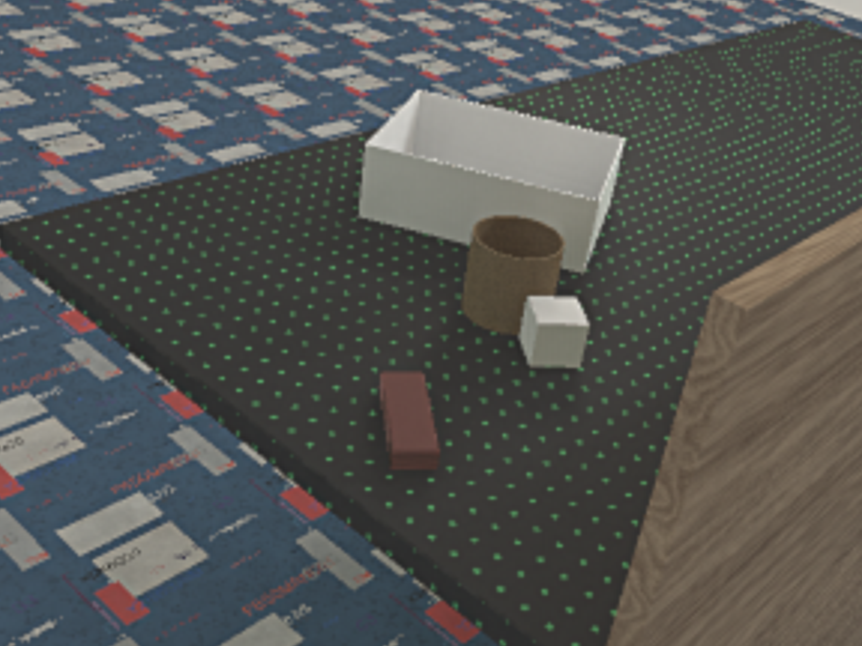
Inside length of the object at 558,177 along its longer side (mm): 257
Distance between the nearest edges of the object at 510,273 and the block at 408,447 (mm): 129
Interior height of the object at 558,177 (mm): 86
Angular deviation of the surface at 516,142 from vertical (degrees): 0
